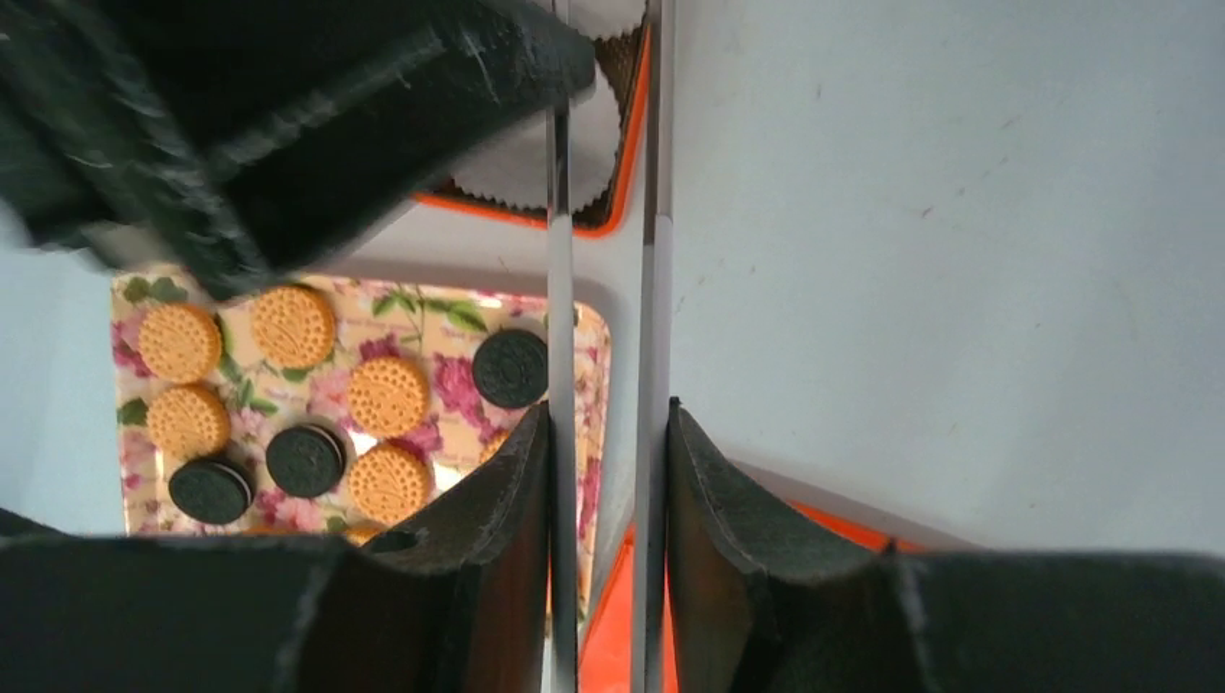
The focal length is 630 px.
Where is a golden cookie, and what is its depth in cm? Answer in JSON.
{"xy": [181, 335], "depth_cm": 36.5}
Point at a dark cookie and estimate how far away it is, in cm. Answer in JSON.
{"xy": [512, 354], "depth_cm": 35.5}
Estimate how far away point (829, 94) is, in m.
0.332
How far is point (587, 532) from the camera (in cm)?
37.5
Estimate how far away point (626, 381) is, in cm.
36.7
